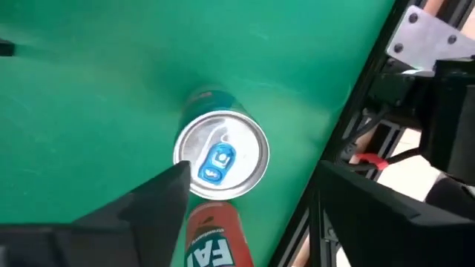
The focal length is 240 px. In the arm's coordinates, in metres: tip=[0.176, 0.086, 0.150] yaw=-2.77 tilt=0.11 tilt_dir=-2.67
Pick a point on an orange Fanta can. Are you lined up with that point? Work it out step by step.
Orange Fanta can: at (211, 237)
Spot straight below the gripper: (249, 147)
Error right in the image ≈ -0.024 m
Error up in the image ≈ -0.120 m
Image right, in the arm's axes = (cos(yaw), sin(yaw)) = (cos(-2.77), sin(-2.77)) = (-0.932, -0.363)
Image up, in the arm's axes = (-sin(yaw), cos(yaw)) = (0.363, -0.932)
Move = error right * image right + error up * image up = -0.024 * (-0.932, -0.363) + (-0.120) * (0.363, -0.932) = (-0.021, 0.121) m
New position = tip + move = (0.176, 0.086) + (-0.021, 0.121) = (0.155, 0.207) m
Distance to move = sqrt((-0.021)^2 + 0.121^2) = 0.123 m
Lined up (within 0.02 m)? 0.123 >= 0.02, so no
